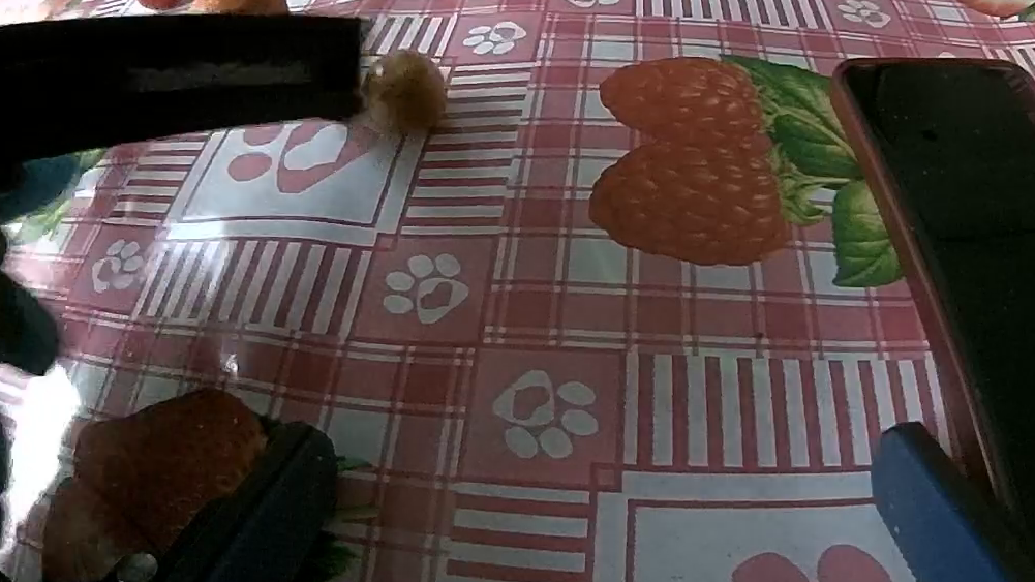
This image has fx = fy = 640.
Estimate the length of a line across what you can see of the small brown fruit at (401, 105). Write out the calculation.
Physical size ~ 2.4 cm
Edge pixels: (394, 137), (415, 50)
Size in the image = sqrt((415 - 394)**2 + (137 - 50)**2) = 89 px
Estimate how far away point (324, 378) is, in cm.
12.5
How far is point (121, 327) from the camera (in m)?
0.13
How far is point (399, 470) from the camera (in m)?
0.11
